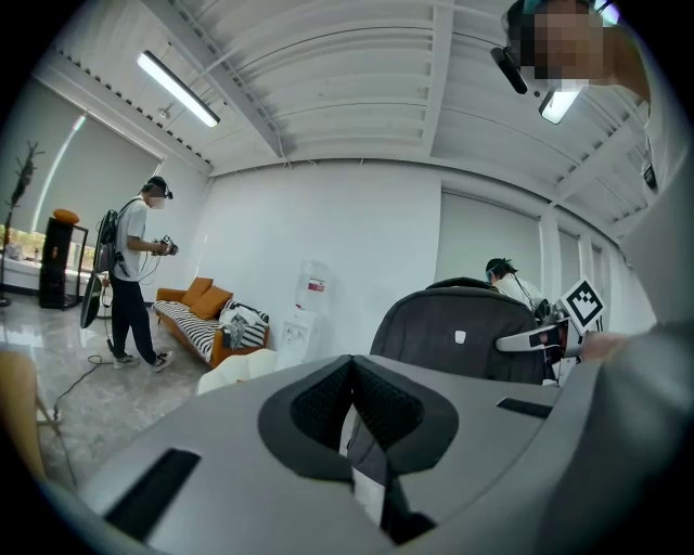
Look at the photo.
range offset the surface at (380, 256) behind the surface at (437, 310): 4 ft.
depth reading for the surface at (233, 371): 3 ft.
the surface at (358, 133) distance from viewpoint: 5 ft.
the surface at (326, 349) z distance from camera: 5 ft.
the surface at (459, 162) observed depth: 5 ft.
